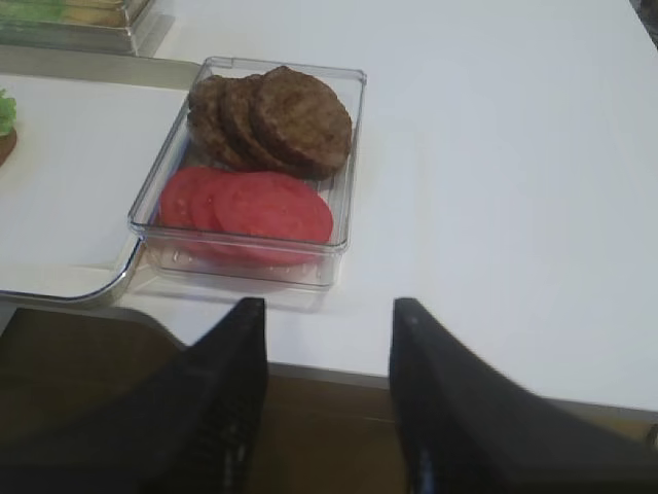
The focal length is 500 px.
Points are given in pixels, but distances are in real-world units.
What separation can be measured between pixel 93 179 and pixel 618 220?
0.39m

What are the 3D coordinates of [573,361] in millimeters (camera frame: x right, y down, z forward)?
(143, 77, 300)

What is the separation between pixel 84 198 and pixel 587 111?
43.5 centimetres

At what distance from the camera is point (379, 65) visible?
1.645 feet

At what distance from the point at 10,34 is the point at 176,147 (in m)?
0.23

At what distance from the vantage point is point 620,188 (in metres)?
0.40

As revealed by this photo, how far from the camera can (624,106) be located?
47.5 centimetres

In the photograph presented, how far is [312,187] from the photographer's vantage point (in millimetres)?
380

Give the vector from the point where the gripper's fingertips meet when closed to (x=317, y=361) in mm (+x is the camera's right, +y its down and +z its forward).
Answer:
(-8, 43, 172)

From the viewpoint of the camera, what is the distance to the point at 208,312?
309mm

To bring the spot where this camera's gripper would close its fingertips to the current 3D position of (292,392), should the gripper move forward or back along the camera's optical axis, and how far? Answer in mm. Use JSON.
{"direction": "forward", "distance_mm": 182}

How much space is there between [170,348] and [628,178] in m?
0.37

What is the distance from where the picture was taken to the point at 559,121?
454 millimetres

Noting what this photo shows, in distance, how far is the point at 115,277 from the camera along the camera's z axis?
11.89 inches

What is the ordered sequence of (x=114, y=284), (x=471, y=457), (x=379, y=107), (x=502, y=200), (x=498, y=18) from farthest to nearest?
(x=498, y=18) → (x=379, y=107) → (x=502, y=200) → (x=114, y=284) → (x=471, y=457)

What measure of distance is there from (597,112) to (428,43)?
0.18 meters

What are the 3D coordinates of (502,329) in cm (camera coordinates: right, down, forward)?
(10.6, 6.1, 31.2)

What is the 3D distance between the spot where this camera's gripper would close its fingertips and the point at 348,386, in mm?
184

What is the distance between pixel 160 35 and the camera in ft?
1.65

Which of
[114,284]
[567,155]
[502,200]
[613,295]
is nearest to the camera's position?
[114,284]

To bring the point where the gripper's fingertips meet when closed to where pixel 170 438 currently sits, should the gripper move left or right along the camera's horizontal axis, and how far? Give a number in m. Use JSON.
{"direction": "left", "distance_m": 0.019}

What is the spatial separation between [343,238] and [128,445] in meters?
0.25

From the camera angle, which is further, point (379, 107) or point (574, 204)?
point (379, 107)

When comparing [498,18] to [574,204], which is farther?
[498,18]

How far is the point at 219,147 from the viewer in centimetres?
34.8

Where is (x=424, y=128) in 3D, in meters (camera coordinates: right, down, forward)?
(0.081, -0.090, 0.439)
